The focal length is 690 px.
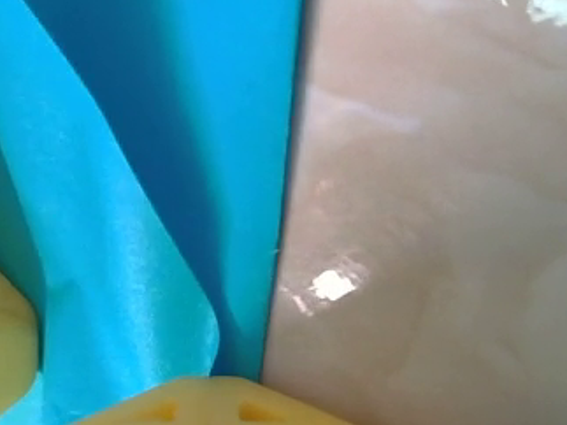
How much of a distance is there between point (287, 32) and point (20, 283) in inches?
3.26

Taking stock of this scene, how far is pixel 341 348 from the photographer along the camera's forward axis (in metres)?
0.085

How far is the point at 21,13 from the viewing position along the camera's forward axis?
98mm

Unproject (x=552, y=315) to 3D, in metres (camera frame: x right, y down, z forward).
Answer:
(0.025, 0.009, 0.068)

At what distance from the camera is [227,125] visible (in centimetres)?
8.3

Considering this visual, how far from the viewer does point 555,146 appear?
0.064m

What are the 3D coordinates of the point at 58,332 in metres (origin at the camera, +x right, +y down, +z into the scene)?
(-0.039, 0.021, 0.119)

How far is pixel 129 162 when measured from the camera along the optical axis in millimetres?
95

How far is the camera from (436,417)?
0.256ft

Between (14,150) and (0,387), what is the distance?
4.4 centimetres

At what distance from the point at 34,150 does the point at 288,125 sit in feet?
0.164

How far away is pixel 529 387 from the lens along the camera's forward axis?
7.1 centimetres

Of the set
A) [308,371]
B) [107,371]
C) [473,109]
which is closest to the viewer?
[473,109]

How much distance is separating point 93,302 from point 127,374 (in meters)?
0.012

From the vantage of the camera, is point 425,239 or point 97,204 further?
point 97,204

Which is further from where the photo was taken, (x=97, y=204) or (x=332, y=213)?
(x=97, y=204)

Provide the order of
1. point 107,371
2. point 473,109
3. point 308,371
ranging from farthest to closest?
1. point 107,371
2. point 308,371
3. point 473,109

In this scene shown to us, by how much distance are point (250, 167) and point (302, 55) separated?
0.048 ft

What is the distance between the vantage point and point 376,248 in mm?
78

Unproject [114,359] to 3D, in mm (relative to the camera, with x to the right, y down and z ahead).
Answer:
(-27, 23, 108)

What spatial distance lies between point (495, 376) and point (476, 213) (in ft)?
0.054

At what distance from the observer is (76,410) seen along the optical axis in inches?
4.77

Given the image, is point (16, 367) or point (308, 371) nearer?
point (308, 371)
